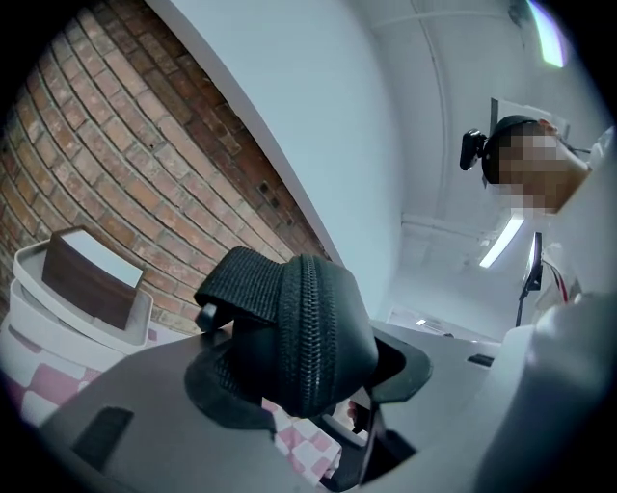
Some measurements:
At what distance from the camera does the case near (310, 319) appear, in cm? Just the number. 6.5
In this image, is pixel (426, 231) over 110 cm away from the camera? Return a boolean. True
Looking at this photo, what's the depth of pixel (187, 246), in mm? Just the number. 376
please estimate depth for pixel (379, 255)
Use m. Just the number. 1.389
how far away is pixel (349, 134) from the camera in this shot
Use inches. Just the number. 21.9
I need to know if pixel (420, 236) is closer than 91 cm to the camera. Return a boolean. False
